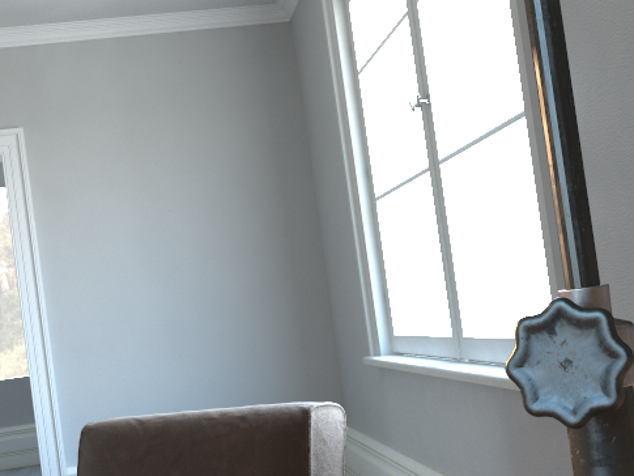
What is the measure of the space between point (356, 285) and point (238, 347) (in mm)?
1117

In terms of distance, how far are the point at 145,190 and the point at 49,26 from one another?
1.02m

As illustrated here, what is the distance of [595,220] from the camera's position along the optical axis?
2523 mm

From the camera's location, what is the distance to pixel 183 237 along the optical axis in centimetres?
643

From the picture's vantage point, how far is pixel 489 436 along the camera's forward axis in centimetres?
357

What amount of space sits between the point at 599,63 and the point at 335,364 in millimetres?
4257

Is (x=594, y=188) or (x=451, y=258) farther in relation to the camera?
(x=451, y=258)

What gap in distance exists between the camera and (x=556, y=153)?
1.70ft

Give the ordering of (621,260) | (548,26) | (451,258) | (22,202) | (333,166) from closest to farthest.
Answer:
(548,26) < (621,260) < (451,258) < (333,166) < (22,202)

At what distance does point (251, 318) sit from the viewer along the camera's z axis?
6447 millimetres

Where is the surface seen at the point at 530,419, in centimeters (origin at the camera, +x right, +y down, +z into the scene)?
(58, 50, 315)

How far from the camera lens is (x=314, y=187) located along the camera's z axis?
256 inches

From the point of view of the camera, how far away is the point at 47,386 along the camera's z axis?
6244 mm

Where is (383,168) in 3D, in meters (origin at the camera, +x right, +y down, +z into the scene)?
(0.30, -0.31, 5.16)

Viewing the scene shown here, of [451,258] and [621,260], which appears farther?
[451,258]

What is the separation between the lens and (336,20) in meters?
5.19

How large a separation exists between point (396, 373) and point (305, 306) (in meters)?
1.68

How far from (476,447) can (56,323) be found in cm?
321

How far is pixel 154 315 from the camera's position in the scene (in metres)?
6.38

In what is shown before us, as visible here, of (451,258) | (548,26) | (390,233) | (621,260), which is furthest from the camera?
(390,233)

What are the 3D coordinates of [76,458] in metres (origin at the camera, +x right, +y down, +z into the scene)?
(-1.29, 1.19, 6.26)

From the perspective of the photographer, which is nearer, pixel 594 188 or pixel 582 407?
pixel 582 407

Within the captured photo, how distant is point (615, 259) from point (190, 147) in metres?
4.28
